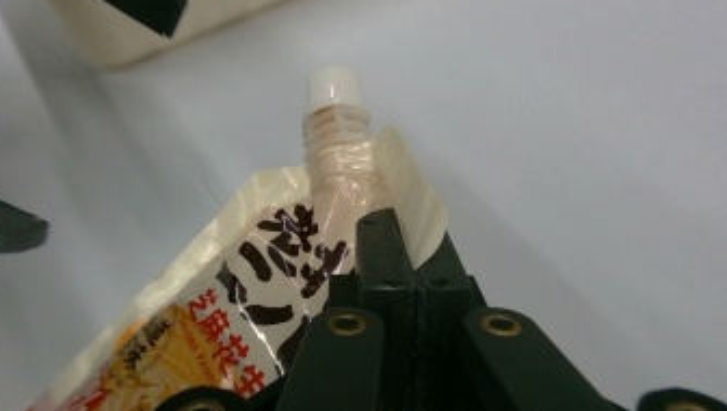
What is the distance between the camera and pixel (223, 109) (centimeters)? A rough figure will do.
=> 23 cm
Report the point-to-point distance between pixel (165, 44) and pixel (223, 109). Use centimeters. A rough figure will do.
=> 5 cm
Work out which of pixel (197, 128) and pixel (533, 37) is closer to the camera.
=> pixel (197, 128)
